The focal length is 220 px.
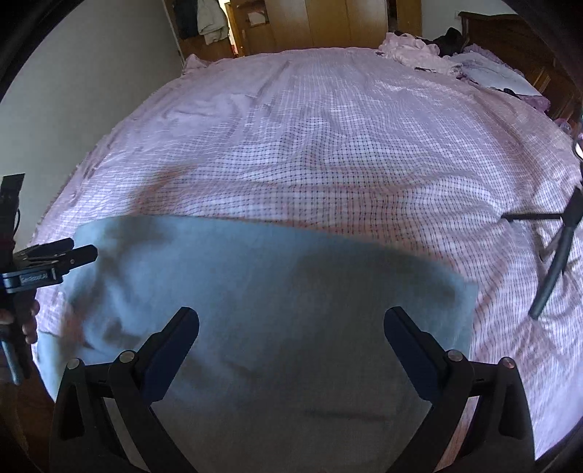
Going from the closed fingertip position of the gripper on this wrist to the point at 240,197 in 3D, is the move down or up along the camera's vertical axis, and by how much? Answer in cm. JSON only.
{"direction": "up", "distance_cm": 8.8}

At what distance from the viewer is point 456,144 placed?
266 millimetres

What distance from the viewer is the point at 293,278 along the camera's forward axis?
18.8 cm

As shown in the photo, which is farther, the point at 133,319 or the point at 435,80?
the point at 435,80

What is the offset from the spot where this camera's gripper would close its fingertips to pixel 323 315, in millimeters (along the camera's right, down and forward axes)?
(23, 20, 36)

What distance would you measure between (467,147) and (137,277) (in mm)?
514

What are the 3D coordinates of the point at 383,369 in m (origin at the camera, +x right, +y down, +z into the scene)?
(0.066, 0.092, 0.134)

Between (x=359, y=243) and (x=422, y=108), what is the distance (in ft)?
1.220

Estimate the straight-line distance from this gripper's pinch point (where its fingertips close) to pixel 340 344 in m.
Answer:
0.056

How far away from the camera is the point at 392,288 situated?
0.160 m

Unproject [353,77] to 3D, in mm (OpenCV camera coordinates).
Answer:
(170, -455, 475)

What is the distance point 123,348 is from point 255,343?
0.483ft

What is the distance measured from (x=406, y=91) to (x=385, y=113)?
186 millimetres

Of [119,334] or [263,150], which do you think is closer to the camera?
[119,334]

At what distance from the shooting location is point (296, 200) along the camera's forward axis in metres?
0.234

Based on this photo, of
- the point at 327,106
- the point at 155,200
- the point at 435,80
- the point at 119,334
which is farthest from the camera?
the point at 435,80

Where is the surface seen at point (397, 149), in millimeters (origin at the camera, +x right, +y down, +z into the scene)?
(144, -128, 264)

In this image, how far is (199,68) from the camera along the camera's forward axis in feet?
3.281

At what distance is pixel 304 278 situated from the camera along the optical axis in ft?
0.608

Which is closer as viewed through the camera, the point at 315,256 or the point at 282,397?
the point at 282,397

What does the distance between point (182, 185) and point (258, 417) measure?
0.959ft

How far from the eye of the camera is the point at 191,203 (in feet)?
0.852

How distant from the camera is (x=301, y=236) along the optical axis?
0.669ft

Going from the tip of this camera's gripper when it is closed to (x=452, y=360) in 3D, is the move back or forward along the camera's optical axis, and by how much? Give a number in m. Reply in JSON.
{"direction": "back", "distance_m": 0.074}

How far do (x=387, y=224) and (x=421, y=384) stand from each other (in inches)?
6.52

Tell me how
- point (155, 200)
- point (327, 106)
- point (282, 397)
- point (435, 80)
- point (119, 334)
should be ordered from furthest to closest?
1. point (435, 80)
2. point (327, 106)
3. point (155, 200)
4. point (119, 334)
5. point (282, 397)

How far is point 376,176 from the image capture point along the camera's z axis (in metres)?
0.240
